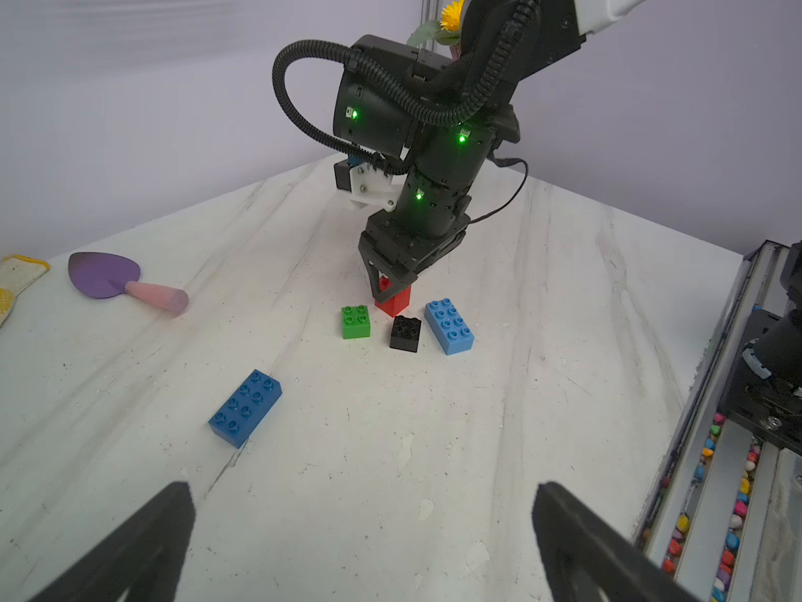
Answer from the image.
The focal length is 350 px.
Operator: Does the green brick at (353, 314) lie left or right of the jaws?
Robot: left
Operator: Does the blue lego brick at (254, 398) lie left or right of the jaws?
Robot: left
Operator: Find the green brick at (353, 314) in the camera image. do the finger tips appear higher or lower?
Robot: lower
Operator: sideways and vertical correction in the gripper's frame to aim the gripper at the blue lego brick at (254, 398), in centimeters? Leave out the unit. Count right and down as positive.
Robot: [-11.1, 13.7]
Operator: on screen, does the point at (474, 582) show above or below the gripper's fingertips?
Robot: below
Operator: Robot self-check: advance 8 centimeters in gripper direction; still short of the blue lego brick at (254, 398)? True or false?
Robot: true
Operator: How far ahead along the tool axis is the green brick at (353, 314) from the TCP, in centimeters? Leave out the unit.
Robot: 30.6
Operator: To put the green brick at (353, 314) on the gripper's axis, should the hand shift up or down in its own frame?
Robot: down
